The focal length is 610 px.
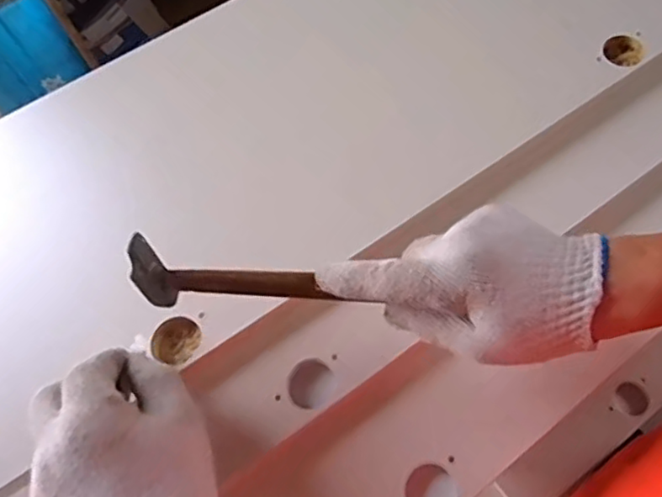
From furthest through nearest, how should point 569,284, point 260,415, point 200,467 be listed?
point 260,415 → point 200,467 → point 569,284

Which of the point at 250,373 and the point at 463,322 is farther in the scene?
the point at 250,373

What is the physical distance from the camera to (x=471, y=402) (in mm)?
448

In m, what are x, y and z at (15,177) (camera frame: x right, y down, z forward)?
(-0.278, -0.066, 0.581)

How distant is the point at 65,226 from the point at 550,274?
0.461 m

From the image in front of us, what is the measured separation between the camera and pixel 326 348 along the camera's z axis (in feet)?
1.489

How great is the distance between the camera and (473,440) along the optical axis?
43.7cm

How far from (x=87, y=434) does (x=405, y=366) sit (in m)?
0.212

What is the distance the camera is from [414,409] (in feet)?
1.455

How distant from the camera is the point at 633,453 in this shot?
0.459 metres

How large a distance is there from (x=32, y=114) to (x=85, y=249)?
13.2cm

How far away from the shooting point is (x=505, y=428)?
442 mm

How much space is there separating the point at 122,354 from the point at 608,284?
0.312 m

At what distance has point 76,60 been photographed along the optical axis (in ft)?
4.886

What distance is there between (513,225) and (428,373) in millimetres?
151

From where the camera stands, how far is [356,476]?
1.383 ft

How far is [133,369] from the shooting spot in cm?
41.5

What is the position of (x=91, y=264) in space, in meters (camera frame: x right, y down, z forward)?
(-0.223, 0.013, 0.613)

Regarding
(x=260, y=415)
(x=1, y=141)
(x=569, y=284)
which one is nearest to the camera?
(x=569, y=284)

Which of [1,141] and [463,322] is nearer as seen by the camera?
[463,322]

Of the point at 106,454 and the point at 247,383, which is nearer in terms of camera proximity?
the point at 106,454

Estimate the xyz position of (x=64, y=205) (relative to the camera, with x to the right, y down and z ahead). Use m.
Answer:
(-0.246, -0.042, 0.607)

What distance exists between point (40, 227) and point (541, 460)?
0.521 m
